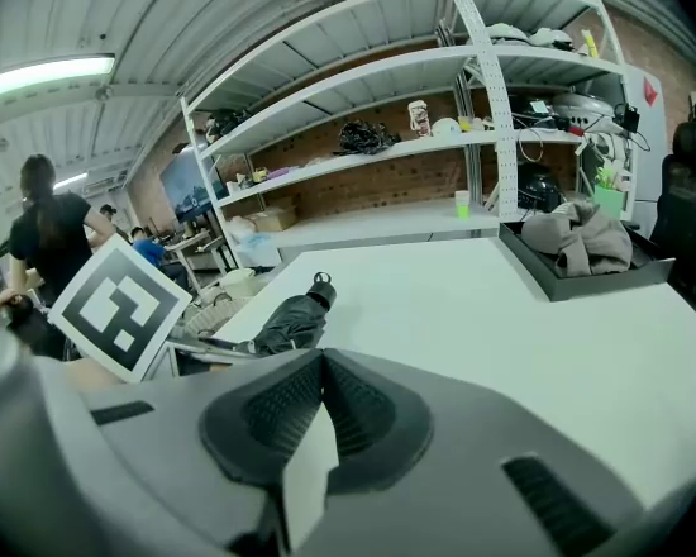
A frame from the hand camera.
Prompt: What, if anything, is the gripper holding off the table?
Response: Nothing

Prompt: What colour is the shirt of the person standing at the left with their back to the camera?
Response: Black

Prompt: How far does the spot at (368, 296) sit from the umbrella seen at (291, 318), in centimetres?
Response: 14.2

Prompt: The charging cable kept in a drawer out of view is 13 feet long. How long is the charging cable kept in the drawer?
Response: 13 feet

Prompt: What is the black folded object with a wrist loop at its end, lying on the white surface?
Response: It is a folded umbrella.

Prompt: How much distance separates the camera from the umbrella seen at (291, 318), in centimetres?
Response: 19.6

Prompt: I need to know which of the spot at (368, 296) and the spot at (286, 272) is farther from the camera.
Response: spot at (286, 272)

